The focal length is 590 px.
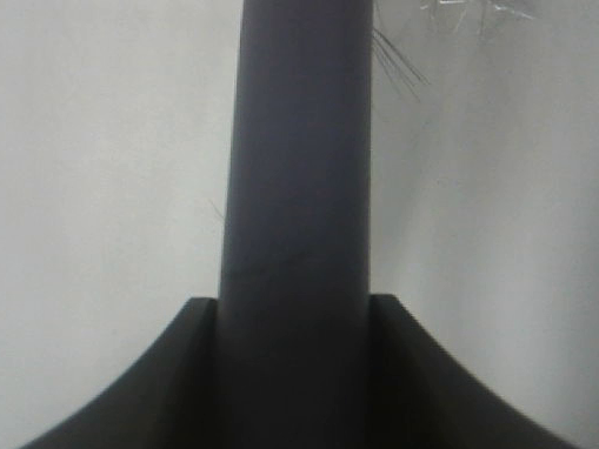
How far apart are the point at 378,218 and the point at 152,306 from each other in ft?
0.37

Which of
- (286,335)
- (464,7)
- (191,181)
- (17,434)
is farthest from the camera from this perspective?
(17,434)

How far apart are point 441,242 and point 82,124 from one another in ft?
0.56

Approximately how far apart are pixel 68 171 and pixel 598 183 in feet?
0.77

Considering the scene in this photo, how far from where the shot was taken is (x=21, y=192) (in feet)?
0.88

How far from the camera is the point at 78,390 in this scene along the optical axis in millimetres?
291

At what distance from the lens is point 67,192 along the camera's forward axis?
0.27m

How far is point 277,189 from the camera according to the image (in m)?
0.10

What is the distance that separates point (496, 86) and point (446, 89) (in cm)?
2.1

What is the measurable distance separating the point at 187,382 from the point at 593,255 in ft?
0.77

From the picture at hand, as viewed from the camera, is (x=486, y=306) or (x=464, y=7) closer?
(x=464, y=7)

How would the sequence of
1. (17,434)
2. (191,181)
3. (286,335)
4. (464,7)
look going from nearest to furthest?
(286,335) < (464,7) < (191,181) < (17,434)

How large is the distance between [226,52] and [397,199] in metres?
0.10

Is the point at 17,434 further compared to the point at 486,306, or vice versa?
the point at 17,434

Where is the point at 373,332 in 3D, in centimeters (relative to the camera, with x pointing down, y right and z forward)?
(1.9, 1.3, 10.6)

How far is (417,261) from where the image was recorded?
0.27m

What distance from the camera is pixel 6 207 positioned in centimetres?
26.9

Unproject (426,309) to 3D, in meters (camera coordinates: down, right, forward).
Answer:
(0.039, 0.059, 0.277)

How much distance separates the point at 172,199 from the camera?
0.875ft

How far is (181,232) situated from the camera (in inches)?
10.65

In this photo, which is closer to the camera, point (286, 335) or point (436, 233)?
point (286, 335)

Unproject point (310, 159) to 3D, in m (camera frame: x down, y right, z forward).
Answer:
(-0.011, 0.002, 0.099)

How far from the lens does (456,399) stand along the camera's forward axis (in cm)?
8.2
